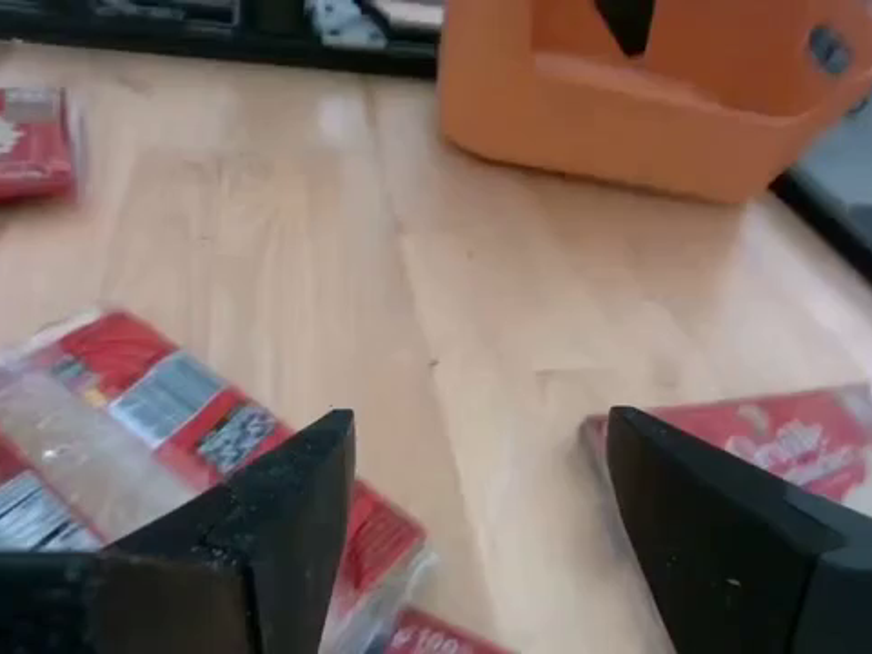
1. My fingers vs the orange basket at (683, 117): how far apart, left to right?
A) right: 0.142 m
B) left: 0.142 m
A
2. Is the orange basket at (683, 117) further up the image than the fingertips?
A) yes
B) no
A
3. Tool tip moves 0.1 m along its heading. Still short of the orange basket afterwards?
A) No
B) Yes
B
